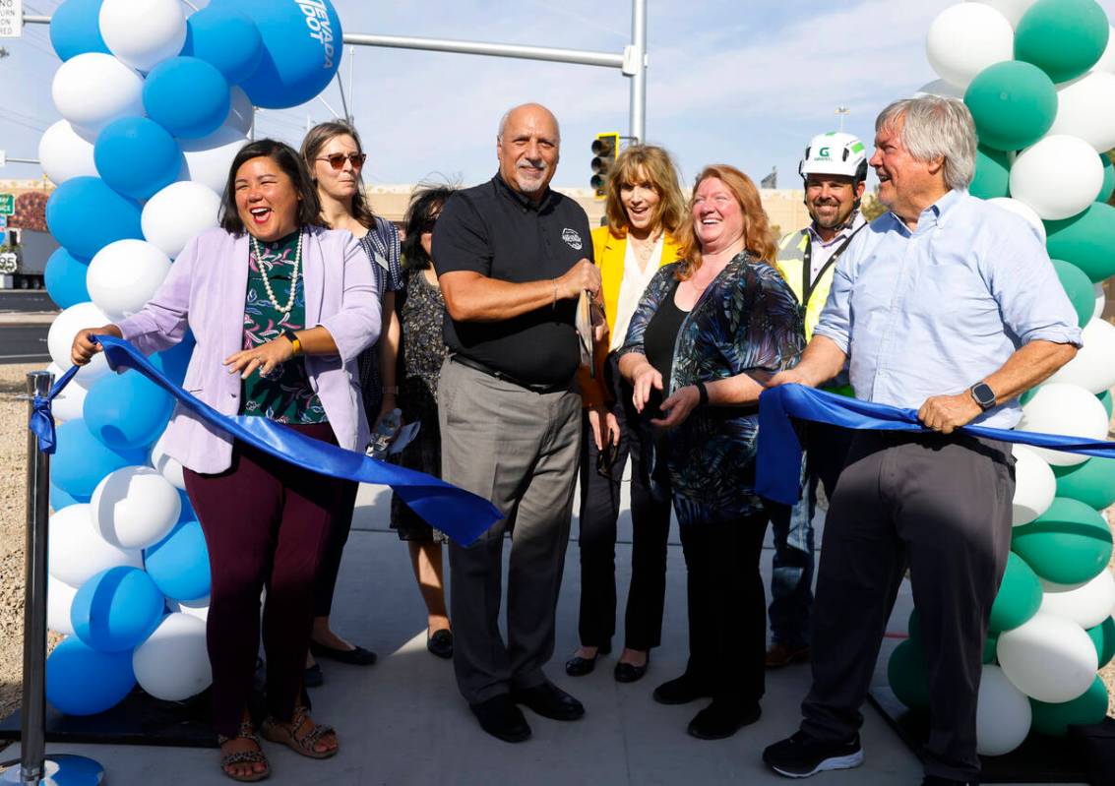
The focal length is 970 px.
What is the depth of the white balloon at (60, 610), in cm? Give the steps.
Edge pixels: (62, 581), (57, 633)
True span ≈ 18.2 cm
Span in pixels = sqrt((62 - 57)^2 + (633 - 581)^2) = 52 px
Depth = focal length * true span / span in pixels = 970 * 18.2 / 52 = 339.5 cm
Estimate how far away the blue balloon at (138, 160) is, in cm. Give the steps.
Edge pixels: (112, 121), (159, 190)
True span ≈ 27.9 cm
Span in pixels = sqrt((159 - 112)^2 + (190 - 121)^2) = 83 px
Depth = focal length * true span / span in pixels = 970 * 27.9 / 83 = 326.1 cm
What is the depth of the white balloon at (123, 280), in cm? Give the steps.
Edge pixels: (95, 305), (155, 246)
True span ≈ 28.2 cm
Span in pixels = sqrt((155 - 95)^2 + (305 - 246)^2) = 84 px
Depth = focal length * true span / span in pixels = 970 * 28.2 / 84 = 325.6 cm
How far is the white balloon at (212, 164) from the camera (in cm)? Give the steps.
Edge pixels: (228, 124), (198, 182)
True span ≈ 23.4 cm
Span in pixels = sqrt((228 - 198)^2 + (182 - 124)^2) = 65 px
Depth = focal length * true span / span in pixels = 970 * 23.4 / 65 = 349.2 cm
